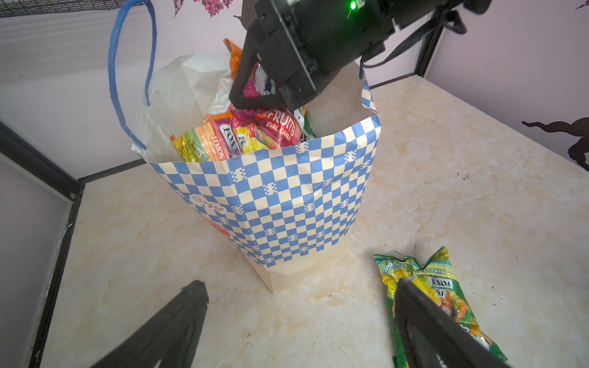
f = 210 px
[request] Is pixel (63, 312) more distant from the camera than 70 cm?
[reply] no
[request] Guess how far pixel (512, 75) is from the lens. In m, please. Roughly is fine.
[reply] 0.60 m
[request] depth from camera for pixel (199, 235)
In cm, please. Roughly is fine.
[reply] 42 cm
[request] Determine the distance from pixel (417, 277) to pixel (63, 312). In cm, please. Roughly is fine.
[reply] 58 cm
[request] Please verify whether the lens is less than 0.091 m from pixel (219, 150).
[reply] no
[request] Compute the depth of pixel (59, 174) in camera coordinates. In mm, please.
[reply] 500 mm
